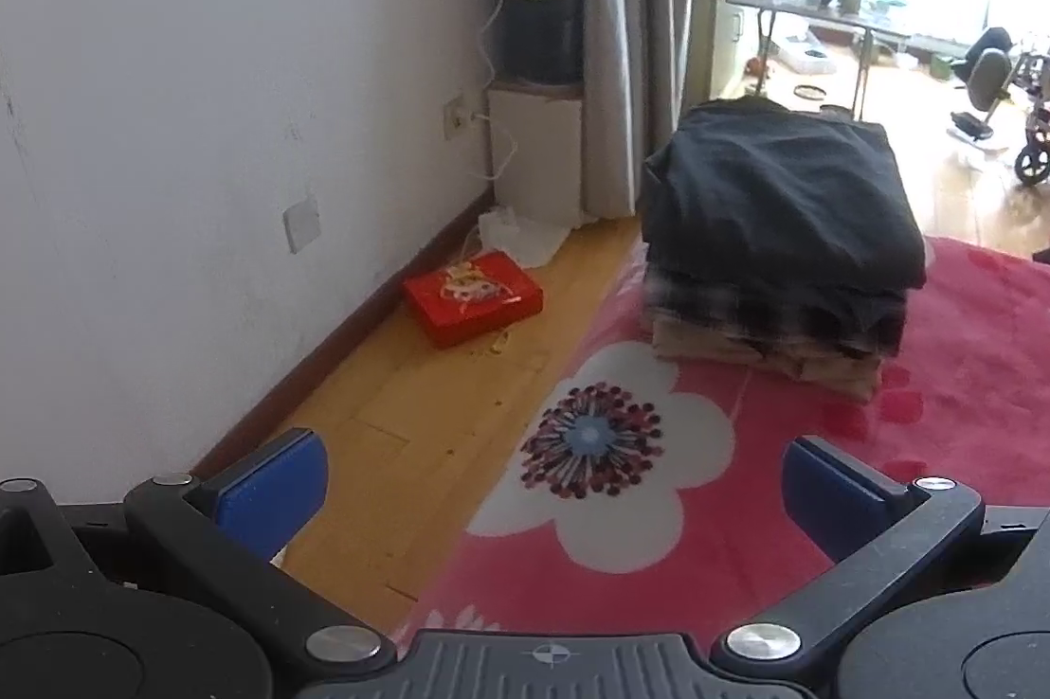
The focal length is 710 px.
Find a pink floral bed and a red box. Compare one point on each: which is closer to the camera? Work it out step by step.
Pink floral bed: at (1025, 387), depth ≈ 61.5 cm
Red box: at (471, 297), depth ≈ 147.7 cm
Comparison: 61.5 < 147.7
Answer: pink floral bed
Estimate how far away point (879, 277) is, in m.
0.536
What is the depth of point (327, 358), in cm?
135.0
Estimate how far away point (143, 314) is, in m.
0.920
